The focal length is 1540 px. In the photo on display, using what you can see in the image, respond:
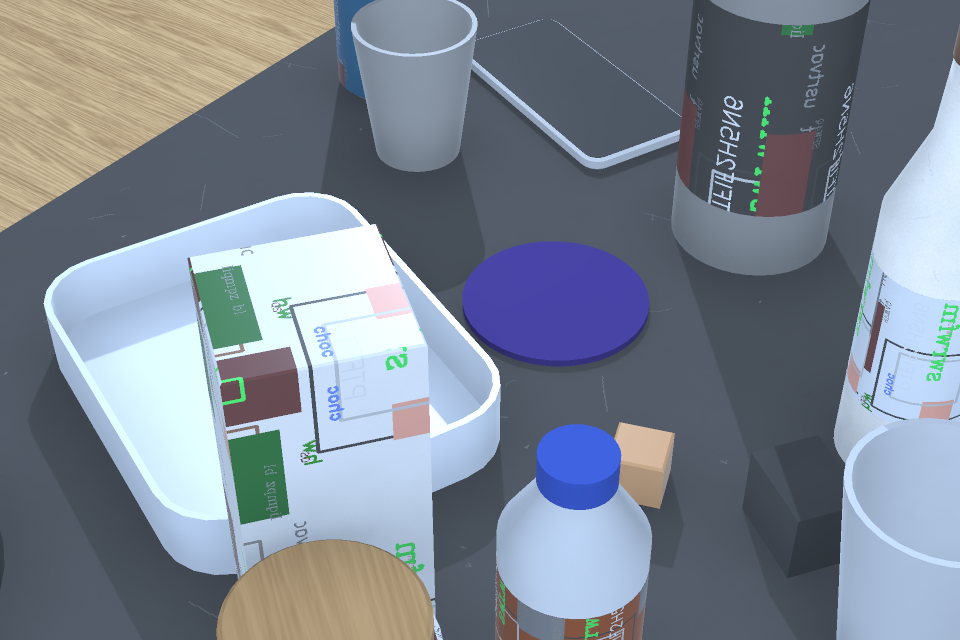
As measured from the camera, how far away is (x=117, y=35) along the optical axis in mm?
2450

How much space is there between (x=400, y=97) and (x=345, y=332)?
0.379 metres

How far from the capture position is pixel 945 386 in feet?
2.226

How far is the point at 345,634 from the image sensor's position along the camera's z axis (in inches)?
20.53

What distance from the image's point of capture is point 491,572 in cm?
68.2

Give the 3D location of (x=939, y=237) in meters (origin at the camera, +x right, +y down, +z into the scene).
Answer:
(0.189, -0.034, 0.631)

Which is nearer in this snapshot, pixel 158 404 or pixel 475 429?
pixel 475 429

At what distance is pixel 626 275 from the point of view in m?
0.836

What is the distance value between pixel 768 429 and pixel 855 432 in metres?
0.048

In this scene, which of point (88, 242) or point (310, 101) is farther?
point (310, 101)

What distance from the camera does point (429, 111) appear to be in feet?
2.904

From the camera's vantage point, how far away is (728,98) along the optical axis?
78.0cm

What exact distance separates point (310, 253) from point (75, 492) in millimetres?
234

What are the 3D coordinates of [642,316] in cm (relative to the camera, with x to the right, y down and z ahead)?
(8.6, -0.2, 81.0)

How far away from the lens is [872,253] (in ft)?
2.205

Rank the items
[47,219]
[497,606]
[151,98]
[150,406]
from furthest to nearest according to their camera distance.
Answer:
[151,98] > [47,219] > [150,406] > [497,606]

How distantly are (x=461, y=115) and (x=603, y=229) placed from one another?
0.367ft
